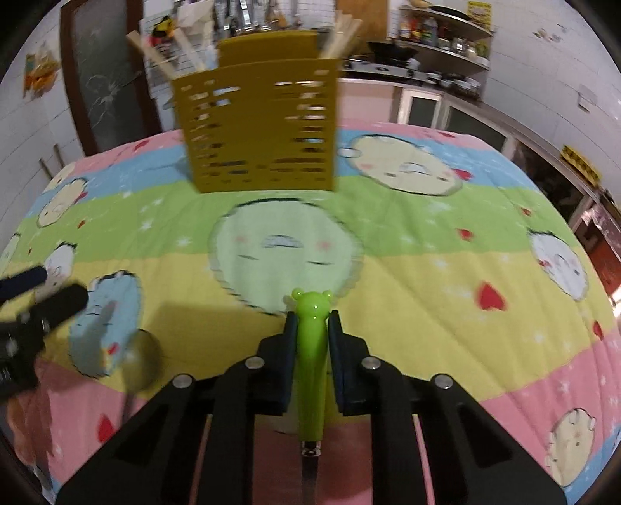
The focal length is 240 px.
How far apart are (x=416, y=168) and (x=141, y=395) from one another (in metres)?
0.34

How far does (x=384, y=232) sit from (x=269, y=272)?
0.10 metres

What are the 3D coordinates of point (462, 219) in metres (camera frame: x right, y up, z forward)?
(0.145, 0.034, 0.194)

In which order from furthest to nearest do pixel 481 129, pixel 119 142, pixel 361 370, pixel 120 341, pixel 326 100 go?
pixel 119 142 > pixel 481 129 > pixel 326 100 > pixel 120 341 > pixel 361 370

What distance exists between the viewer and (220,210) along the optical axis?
0.20 meters

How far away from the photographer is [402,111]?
1.10 meters

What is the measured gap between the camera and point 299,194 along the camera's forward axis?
0.737ft

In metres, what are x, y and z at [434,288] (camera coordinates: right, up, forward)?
(0.086, -0.023, 0.151)

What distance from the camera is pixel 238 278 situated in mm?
159

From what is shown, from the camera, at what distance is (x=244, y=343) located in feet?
0.42

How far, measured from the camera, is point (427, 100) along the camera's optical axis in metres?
1.08

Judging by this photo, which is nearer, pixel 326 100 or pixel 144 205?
pixel 326 100

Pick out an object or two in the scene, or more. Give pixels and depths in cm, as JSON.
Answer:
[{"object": "stove", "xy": [388, 70], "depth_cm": 94.8}, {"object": "striped cartoon cloth", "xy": [427, 241], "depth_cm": 17.9}, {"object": "green frog-head handle", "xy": [311, 349], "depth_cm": 10.7}, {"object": "yellow slotted utensil holder", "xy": [258, 128], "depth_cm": 18.6}]

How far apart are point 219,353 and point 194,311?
35 millimetres

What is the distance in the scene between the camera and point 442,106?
1096mm

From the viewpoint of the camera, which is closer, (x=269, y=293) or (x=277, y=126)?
(x=269, y=293)

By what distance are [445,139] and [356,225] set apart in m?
0.29

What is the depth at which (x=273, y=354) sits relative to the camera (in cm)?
8.3
